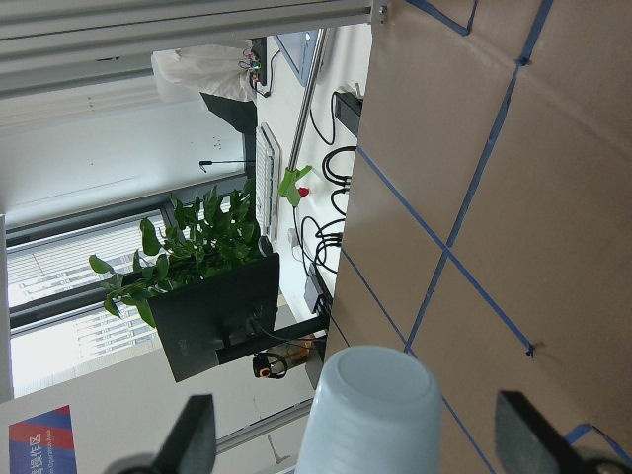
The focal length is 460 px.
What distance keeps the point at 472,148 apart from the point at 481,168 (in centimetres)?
2.4

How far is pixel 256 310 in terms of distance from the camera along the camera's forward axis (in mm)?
1221

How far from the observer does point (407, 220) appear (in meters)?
0.655

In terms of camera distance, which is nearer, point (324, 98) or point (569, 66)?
point (569, 66)

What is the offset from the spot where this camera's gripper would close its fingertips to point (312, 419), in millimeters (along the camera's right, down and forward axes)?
(-14, 28, 55)

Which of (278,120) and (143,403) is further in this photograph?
(143,403)

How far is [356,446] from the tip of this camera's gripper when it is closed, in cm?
4.5

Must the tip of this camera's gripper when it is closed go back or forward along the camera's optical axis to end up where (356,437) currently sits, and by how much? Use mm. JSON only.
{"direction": "forward", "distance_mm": 33}

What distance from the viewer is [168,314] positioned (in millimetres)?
1059

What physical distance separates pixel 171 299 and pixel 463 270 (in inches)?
27.11

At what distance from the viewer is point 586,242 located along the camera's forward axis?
400mm

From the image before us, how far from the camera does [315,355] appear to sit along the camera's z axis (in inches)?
52.63

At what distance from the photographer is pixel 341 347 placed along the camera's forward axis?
1073 mm

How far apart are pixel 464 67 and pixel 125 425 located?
2488 millimetres

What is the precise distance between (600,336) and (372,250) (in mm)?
409

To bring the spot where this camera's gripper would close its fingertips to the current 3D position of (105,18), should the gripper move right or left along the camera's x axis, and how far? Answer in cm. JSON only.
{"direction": "left", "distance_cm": 20.9}

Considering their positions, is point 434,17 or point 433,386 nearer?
point 433,386

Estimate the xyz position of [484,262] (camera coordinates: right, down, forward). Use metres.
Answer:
(0.192, 0.029, 0.531)

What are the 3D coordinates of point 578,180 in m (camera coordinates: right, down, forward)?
(0.221, -0.048, 0.390)

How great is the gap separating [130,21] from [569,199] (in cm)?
43.4

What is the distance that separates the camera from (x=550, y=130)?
1.314ft

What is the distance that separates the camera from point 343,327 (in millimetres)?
1029

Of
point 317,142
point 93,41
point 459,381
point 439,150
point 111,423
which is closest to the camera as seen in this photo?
point 93,41

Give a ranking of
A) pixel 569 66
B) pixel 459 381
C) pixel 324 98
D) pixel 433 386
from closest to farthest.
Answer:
pixel 433 386
pixel 569 66
pixel 459 381
pixel 324 98

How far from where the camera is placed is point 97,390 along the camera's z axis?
8.155ft

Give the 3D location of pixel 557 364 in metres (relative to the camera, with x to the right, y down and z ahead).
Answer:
(0.246, 0.132, 0.472)

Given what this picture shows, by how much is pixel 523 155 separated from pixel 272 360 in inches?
45.33
